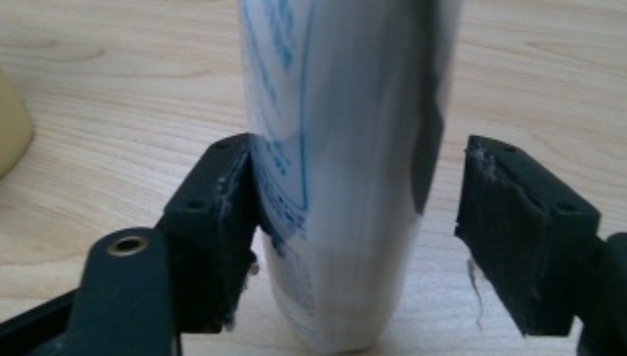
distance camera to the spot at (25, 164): 20.0 centimeters
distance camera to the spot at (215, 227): 7.4 centimeters
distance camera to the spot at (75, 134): 20.8 centimeters
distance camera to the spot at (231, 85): 21.8 centimeters
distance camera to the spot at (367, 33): 5.5 centimeters
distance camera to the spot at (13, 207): 18.8 centimeters
